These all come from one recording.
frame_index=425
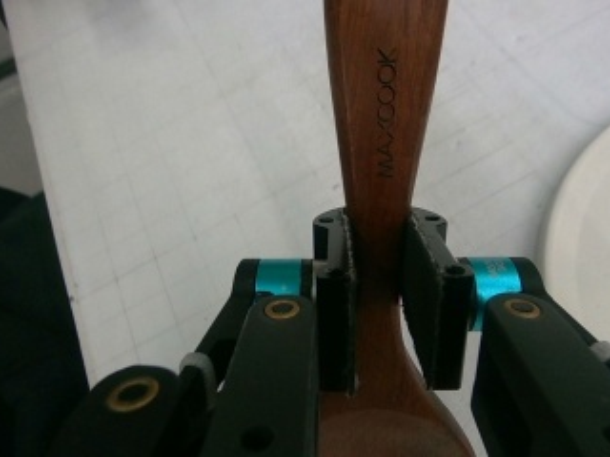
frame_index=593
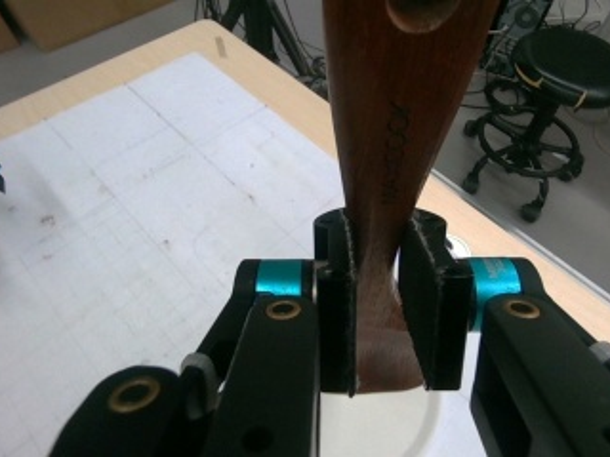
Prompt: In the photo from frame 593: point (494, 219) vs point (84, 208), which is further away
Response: point (494, 219)

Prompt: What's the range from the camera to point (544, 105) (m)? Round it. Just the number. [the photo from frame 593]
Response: 1.14

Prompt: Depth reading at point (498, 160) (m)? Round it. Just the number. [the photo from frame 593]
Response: 1.24

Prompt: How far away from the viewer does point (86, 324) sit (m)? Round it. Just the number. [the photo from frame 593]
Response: 0.46

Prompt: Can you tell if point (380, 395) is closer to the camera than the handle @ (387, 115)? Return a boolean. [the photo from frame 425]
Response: false

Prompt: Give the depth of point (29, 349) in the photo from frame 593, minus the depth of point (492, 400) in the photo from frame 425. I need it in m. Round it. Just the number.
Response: 0.38

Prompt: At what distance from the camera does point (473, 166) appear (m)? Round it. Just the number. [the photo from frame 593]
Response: 1.31

